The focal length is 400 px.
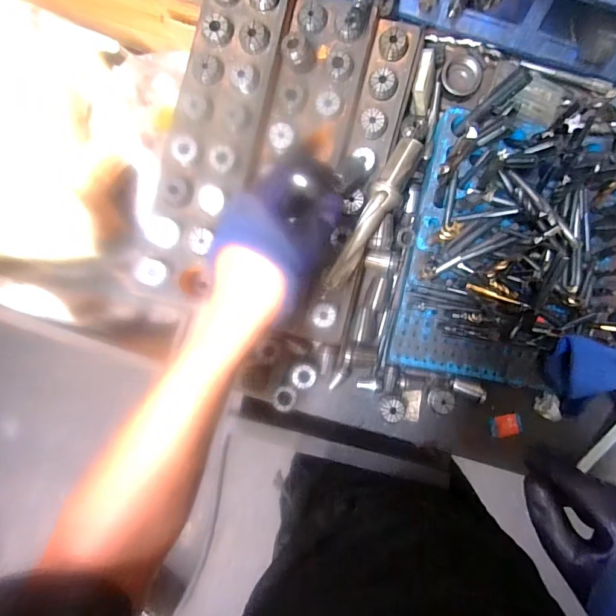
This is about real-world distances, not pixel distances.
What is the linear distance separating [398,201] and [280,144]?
14.5cm

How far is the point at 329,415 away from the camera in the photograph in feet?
1.625

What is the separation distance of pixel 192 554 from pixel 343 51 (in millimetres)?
1397

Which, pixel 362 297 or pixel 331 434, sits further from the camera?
pixel 331 434

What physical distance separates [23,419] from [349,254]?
1.497 meters

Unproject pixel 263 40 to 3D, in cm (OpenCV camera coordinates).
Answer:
(-4.4, -28.0, 41.8)

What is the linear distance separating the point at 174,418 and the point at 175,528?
9.2 centimetres

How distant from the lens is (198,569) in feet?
4.166

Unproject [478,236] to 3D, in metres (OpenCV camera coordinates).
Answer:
(0.192, -0.080, 0.430)

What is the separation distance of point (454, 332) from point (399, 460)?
0.688 ft

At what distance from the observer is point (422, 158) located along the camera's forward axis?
452 millimetres

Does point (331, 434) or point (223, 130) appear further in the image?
point (331, 434)

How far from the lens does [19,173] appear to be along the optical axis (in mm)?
987

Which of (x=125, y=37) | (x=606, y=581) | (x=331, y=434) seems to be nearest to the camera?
(x=606, y=581)

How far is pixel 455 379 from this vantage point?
0.476 meters

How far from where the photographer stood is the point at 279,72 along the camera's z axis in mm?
436

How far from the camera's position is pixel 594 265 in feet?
1.397

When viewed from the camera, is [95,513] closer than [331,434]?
Yes

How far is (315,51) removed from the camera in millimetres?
432

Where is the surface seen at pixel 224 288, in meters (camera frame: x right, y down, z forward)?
(-0.064, -0.016, 0.319)

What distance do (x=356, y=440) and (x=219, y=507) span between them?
2.885 ft

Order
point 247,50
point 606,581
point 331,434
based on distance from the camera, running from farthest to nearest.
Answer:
point 331,434, point 247,50, point 606,581

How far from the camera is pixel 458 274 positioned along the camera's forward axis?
44.5 centimetres
